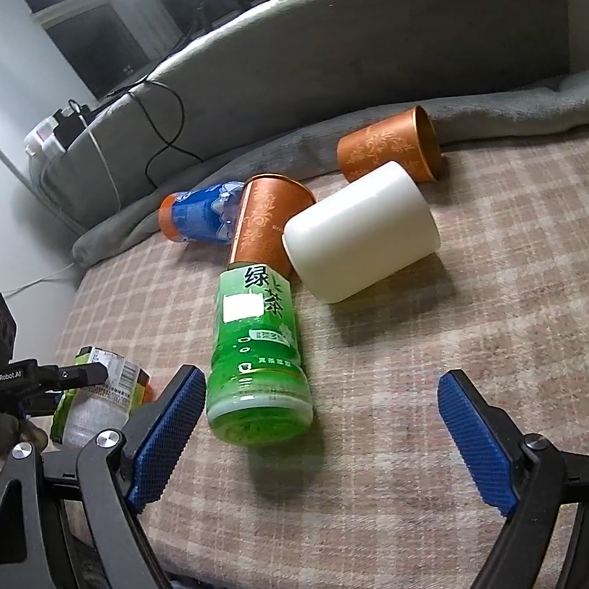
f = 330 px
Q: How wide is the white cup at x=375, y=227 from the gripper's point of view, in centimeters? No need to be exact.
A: Probably around 7 centimetres.
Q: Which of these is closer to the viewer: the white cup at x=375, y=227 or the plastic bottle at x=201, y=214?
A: I'd say the white cup.
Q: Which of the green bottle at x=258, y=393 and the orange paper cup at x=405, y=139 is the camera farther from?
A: The orange paper cup is more distant.
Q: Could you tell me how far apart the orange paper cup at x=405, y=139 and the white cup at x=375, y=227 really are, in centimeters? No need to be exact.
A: approx 10 centimetres
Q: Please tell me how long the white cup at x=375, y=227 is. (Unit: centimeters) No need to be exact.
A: Probably 9 centimetres.
